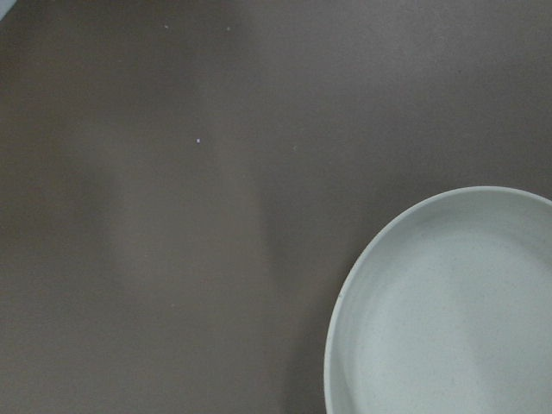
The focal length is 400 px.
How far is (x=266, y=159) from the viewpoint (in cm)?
24.8

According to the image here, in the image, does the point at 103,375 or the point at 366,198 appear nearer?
the point at 103,375

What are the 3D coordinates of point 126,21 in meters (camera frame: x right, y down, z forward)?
(-0.094, -0.118, 0.251)

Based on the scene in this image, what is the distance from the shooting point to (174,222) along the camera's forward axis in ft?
0.773

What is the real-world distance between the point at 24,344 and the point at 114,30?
7.50 inches

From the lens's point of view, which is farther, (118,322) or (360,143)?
(360,143)

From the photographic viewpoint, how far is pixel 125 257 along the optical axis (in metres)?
0.229

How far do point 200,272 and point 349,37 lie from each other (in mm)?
182

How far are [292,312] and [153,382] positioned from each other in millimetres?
86

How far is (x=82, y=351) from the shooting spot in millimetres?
218

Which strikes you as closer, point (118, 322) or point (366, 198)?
point (118, 322)

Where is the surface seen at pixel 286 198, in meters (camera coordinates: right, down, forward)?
(0.006, -0.007, 0.246)

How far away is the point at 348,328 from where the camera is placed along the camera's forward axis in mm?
229

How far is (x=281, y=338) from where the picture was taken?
0.233 m

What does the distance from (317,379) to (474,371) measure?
0.096 metres

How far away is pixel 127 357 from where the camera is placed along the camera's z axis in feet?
0.724

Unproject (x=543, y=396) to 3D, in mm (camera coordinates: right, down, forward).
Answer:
(163, 114, 243)

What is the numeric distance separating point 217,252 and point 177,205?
0.037 m

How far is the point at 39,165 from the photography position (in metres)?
0.231

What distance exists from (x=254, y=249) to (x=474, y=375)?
0.153 meters

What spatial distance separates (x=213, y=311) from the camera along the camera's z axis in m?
0.230
